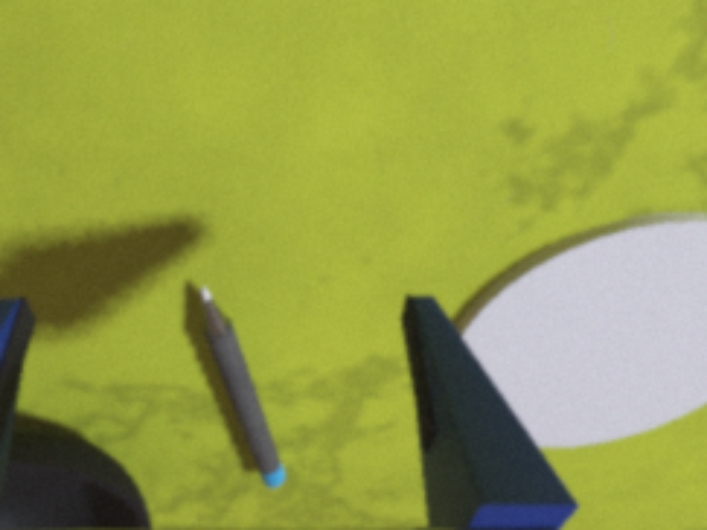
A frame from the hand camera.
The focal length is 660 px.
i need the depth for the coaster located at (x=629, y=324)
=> Roughly 205 mm
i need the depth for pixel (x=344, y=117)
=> Roughly 144 mm
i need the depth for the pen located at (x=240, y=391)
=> Roughly 191 mm
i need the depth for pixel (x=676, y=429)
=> Roughly 260 mm
